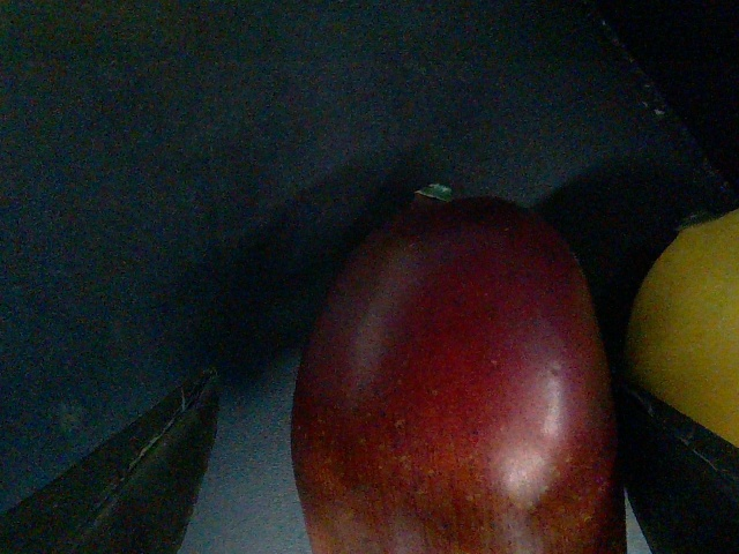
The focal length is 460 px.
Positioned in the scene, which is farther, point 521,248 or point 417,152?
point 417,152

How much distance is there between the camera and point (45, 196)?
134 millimetres

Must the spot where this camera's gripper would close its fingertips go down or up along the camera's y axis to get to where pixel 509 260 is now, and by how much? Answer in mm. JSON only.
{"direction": "up", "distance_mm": 26}

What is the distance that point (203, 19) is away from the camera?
13.6 cm

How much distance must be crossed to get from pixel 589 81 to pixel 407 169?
0.189 ft

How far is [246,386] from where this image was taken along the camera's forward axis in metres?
0.126

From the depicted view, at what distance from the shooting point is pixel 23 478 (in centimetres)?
12.6

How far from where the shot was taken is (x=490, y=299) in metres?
0.076

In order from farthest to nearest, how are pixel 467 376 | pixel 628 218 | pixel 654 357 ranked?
pixel 628 218 → pixel 654 357 → pixel 467 376

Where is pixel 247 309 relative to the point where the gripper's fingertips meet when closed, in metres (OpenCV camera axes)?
(-0.042, -0.015, 0.027)

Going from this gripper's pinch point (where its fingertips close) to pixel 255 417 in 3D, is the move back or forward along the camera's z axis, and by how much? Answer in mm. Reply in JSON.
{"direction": "forward", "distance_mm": 24}

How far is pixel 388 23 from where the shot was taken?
0.437 feet

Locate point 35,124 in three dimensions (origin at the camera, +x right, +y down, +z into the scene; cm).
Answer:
(-10.0, -4.8, 13.6)

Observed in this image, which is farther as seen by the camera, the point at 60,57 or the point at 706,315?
the point at 60,57

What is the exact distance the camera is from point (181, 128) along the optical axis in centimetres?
13.3

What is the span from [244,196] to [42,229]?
0.061 meters

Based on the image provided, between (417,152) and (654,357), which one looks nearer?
(654,357)

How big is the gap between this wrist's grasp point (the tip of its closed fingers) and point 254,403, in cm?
4.7

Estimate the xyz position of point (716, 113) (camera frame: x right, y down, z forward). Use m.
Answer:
(0.091, -0.044, 0.119)

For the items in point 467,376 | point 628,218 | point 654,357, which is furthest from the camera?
point 628,218

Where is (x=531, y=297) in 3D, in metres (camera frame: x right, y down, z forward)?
(0.027, 0.002, 0.077)

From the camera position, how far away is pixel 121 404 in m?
0.127

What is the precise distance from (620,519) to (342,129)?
0.369 feet

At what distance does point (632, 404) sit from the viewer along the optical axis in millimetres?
89

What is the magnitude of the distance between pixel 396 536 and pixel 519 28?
13.4 cm

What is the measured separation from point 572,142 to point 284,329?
95 millimetres

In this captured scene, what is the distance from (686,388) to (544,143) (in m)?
0.073
